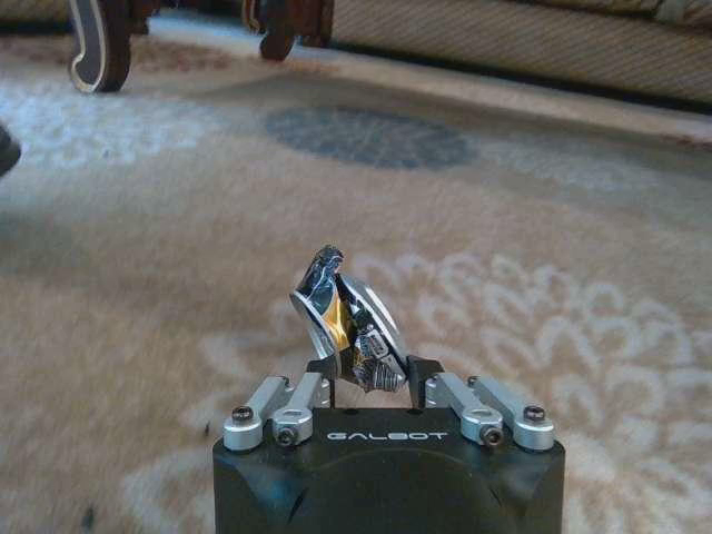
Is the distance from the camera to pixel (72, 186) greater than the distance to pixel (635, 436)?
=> Yes.
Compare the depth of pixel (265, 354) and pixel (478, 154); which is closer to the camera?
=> Looks like pixel (265, 354).
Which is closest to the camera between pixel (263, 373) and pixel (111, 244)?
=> Pixel (263, 373), it seems.
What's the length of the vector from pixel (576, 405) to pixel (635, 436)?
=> My estimate is 0.034 meters.
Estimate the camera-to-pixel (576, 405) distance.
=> Its depth is about 0.268 meters.
